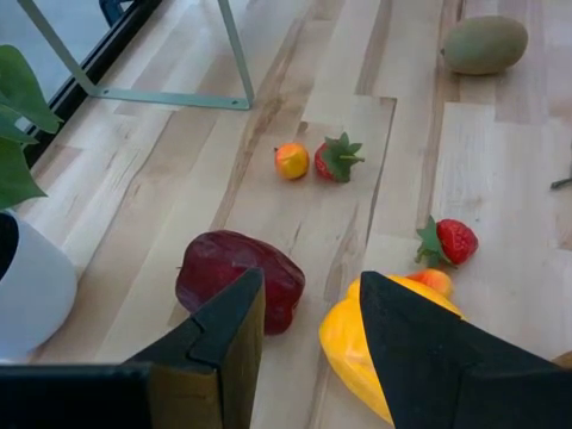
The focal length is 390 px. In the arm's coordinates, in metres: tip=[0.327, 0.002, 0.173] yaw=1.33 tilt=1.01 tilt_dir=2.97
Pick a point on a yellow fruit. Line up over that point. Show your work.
Yellow fruit: at (350, 342)
Spot straight below the gripper: (325, 409)
Gap right in the image: about 0.017 m
Gap up in the image: about 0.020 m
Image right, in the arm's axes = (cos(yaw), sin(yaw)) = (cos(1.33), sin(1.33)) = (0.238, 0.971)
Image up, in the arm's axes = (-sin(yaw), cos(yaw)) = (-0.971, 0.238)
Move = gap right * image right + gap up * image up = 0.017 * (0.238, 0.971) + 0.020 * (-0.971, 0.238) = (-0.015, 0.021) m
Goal = tip + move = (0.327, 0.002) + (-0.015, 0.021) = (0.312, 0.023) m
Distance to move = sqrt((-0.015)^2 + 0.021^2) = 0.026 m
Lined up before moving (within 0.02 m)? 0.026 >= 0.02, so no
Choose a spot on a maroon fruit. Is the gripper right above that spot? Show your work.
Maroon fruit: at (215, 260)
Spot straight below the gripper: (325, 409)
Gap right in the image: about -0.062 m
Gap up in the image: about 0.074 m
Image right, in the arm's axes = (cos(yaw), sin(yaw)) = (cos(1.33), sin(1.33)) = (0.238, 0.971)
Image up, in the arm's axes = (-sin(yaw), cos(yaw)) = (-0.971, 0.238)
Move = gap right * image right + gap up * image up = -0.062 * (0.238, 0.971) + 0.074 * (-0.971, 0.238) = (-0.087, -0.043) m
Goal = tip + move = (0.327, 0.002) + (-0.087, -0.043) = (0.240, -0.041) m
Distance to move = sqrt((-0.087)^2 + (-0.043)^2) = 0.097 m
Lined up (within 0.02 m)? 0.097 >= 0.02, so no
